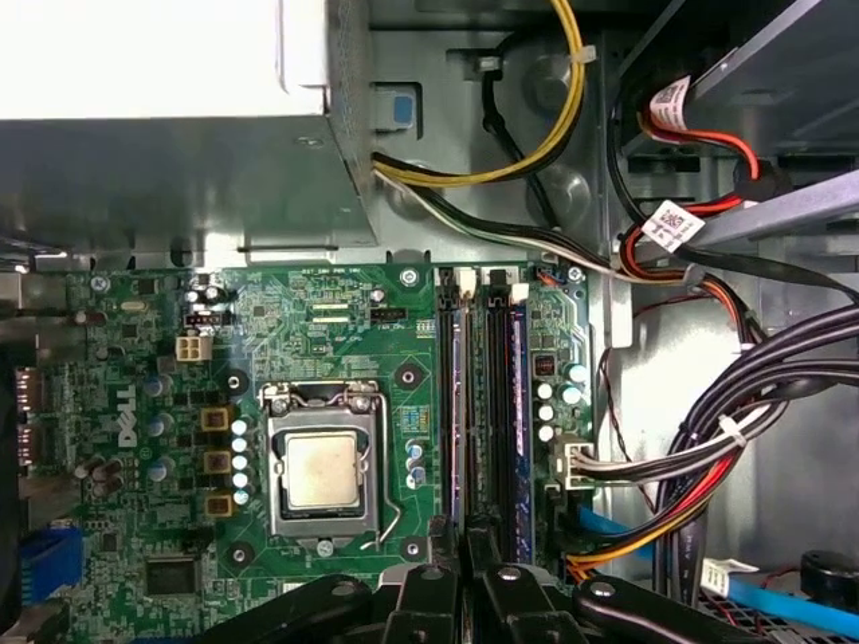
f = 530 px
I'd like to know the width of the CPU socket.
4.6cm.
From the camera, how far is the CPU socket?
22.5cm.
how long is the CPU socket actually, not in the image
6.6cm.
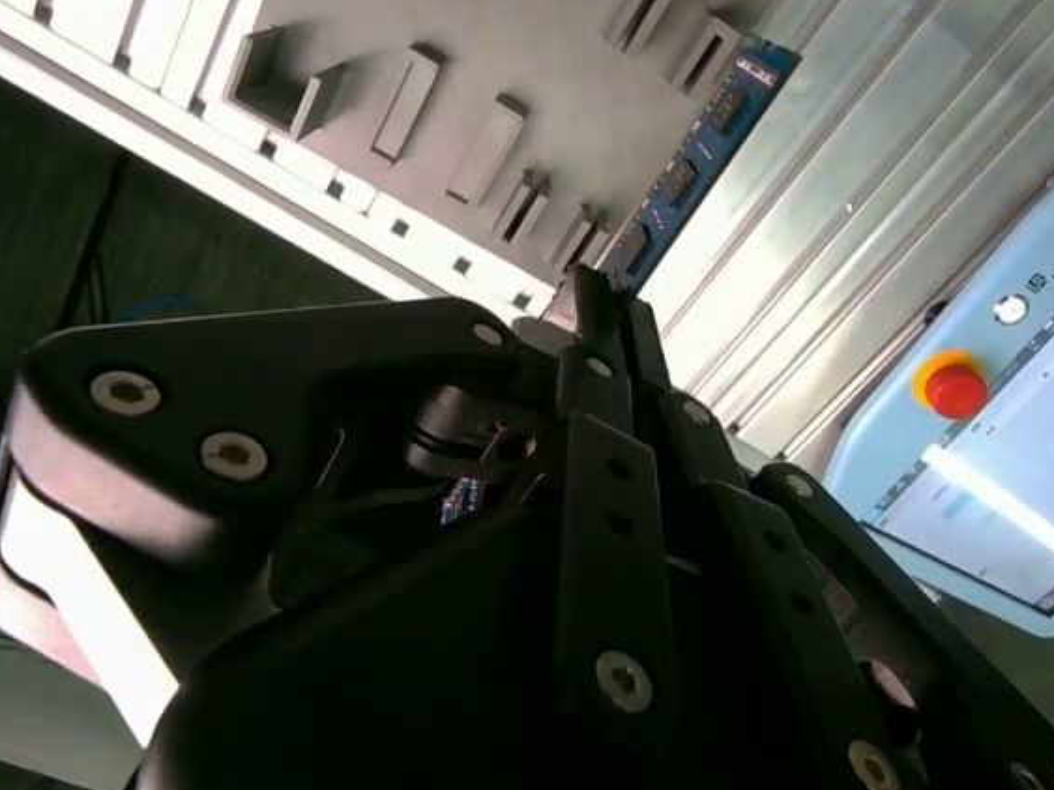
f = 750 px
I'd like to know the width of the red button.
2.8cm.
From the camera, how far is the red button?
39.2cm.
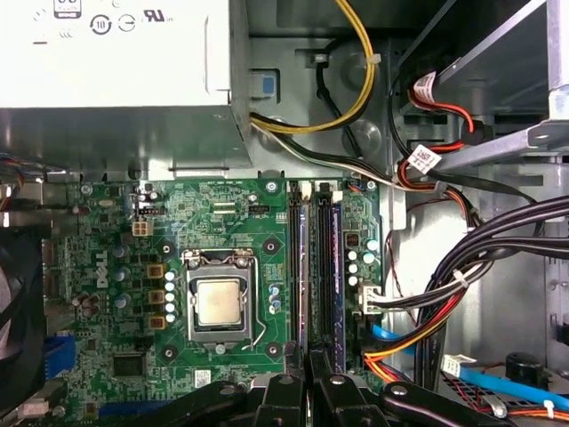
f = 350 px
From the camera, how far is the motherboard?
25.2cm.
